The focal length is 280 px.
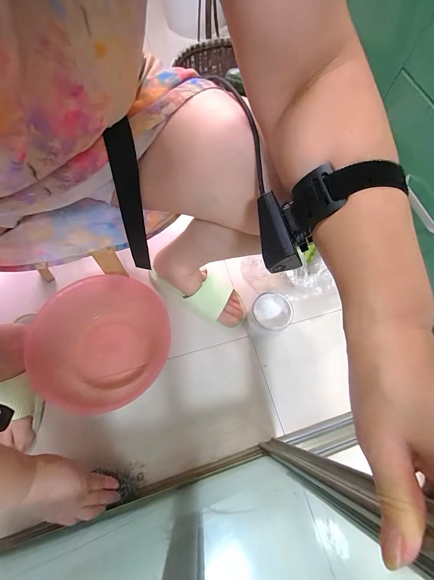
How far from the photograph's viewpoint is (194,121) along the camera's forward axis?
309 mm

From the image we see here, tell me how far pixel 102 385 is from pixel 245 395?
292mm

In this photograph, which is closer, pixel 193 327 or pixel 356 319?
pixel 356 319

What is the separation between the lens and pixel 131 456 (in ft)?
1.679

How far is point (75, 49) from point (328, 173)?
188 millimetres

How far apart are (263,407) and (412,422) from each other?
0.452m

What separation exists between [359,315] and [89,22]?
0.246 metres

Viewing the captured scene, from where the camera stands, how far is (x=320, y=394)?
561 millimetres

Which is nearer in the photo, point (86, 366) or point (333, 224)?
point (333, 224)

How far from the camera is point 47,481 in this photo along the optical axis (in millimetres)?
370

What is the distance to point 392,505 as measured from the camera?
0.487 ft

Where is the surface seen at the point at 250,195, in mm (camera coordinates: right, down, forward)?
(37, -102, 299)

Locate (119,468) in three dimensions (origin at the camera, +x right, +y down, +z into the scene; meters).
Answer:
(-0.175, 0.322, 0.498)

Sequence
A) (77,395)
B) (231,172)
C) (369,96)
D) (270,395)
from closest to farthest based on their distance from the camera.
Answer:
(369,96) < (231,172) < (77,395) < (270,395)

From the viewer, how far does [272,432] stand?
0.543 meters

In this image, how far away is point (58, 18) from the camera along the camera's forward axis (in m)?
0.164

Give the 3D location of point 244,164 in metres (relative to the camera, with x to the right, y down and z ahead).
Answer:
(0.029, -0.133, 0.293)

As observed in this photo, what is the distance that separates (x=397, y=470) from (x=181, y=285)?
0.498 meters

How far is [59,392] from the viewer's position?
506 mm

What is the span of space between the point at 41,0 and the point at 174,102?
17.4cm

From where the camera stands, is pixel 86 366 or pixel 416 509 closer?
pixel 416 509

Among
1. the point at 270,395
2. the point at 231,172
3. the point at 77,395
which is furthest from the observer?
the point at 270,395

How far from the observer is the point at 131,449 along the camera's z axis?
1.701ft
